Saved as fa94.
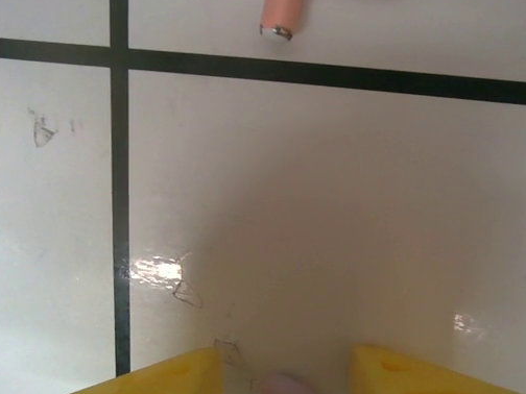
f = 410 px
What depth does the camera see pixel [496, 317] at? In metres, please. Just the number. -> 0.083
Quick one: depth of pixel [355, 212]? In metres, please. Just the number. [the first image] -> 0.083
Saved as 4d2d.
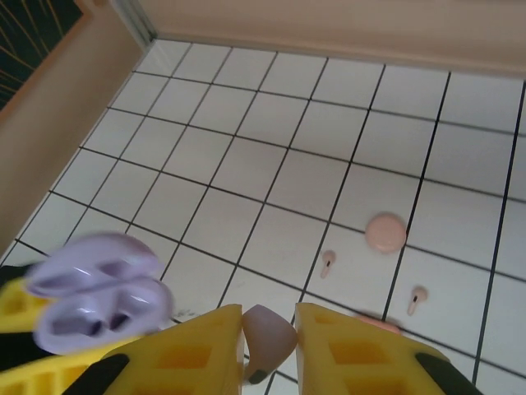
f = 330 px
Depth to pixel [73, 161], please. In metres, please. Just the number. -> 0.619
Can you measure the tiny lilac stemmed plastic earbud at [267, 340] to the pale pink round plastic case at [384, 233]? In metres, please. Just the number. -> 0.353
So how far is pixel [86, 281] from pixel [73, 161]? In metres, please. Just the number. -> 0.583
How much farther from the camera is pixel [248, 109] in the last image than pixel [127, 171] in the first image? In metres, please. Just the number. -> 0.482
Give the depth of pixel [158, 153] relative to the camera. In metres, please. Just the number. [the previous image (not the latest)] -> 0.088
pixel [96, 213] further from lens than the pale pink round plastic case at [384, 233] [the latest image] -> Yes.
